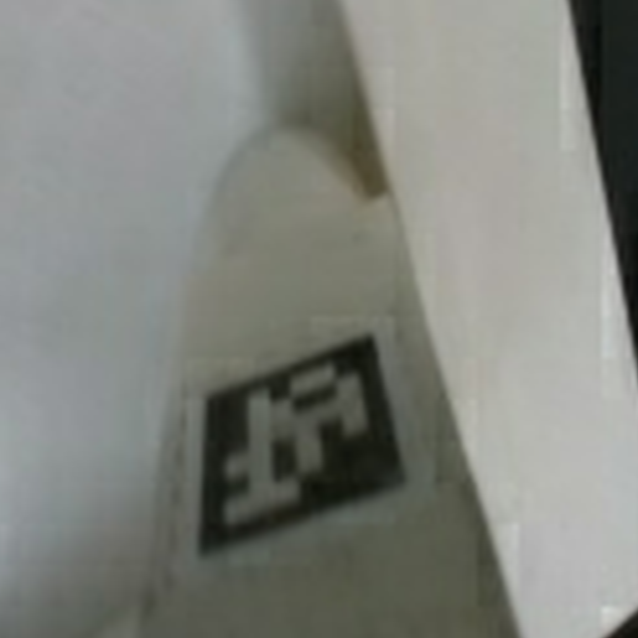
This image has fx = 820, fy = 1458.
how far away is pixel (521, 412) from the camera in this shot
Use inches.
5.1
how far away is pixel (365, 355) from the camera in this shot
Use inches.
3.5
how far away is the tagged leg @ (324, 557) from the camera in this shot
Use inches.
2.8
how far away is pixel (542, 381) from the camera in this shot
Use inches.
5.1
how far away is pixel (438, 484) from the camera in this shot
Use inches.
2.9
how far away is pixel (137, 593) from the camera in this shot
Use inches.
6.3
